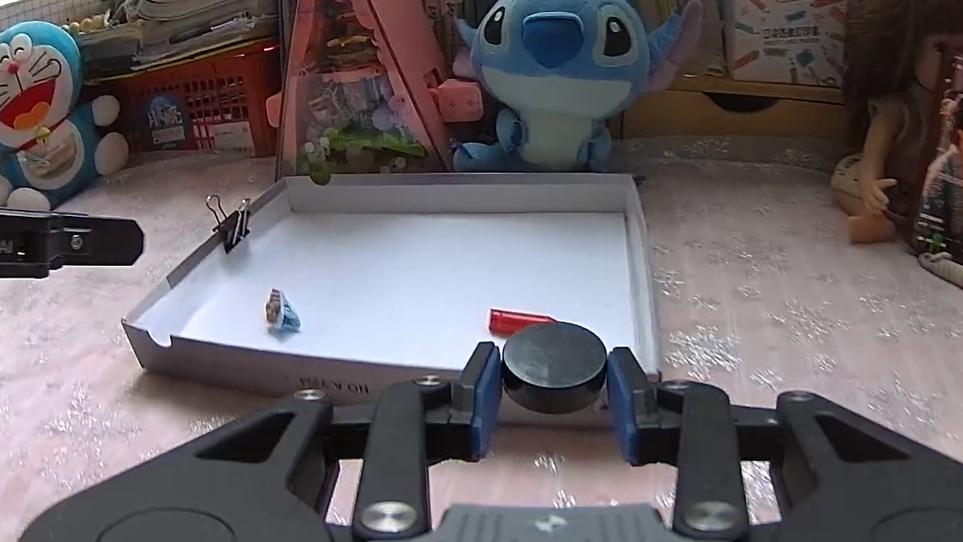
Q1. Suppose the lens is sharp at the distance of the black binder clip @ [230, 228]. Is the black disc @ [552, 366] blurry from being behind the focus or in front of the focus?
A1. In front of the focus.

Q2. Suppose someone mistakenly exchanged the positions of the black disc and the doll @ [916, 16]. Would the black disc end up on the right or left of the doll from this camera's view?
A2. Right.

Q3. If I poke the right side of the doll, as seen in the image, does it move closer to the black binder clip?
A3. Yes.

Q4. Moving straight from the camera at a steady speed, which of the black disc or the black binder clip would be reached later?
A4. The black binder clip.

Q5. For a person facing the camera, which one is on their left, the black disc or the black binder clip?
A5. The black disc.

